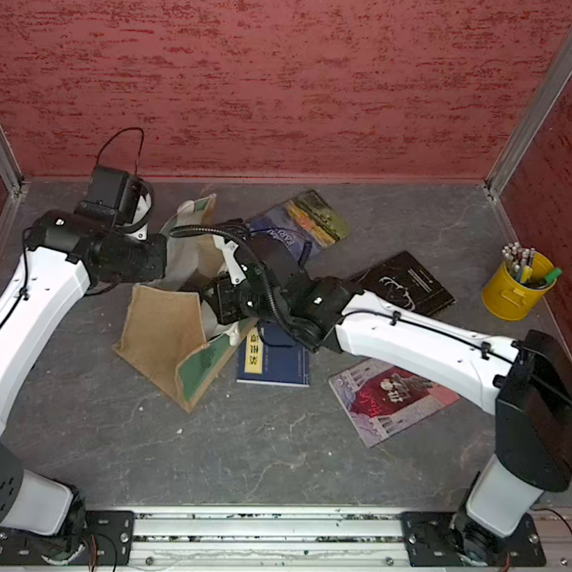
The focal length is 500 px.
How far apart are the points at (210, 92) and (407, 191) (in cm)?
53.3
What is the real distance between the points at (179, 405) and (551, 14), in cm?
98.7
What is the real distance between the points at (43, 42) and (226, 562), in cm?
95.9
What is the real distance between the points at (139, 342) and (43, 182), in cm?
54.2
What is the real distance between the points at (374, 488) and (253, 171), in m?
0.728
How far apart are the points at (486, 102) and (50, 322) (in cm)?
100.8
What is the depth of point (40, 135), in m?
1.162
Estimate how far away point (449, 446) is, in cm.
84.9
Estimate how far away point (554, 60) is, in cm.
100.4
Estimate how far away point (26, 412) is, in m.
0.878
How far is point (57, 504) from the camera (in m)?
0.631
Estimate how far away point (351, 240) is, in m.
1.115
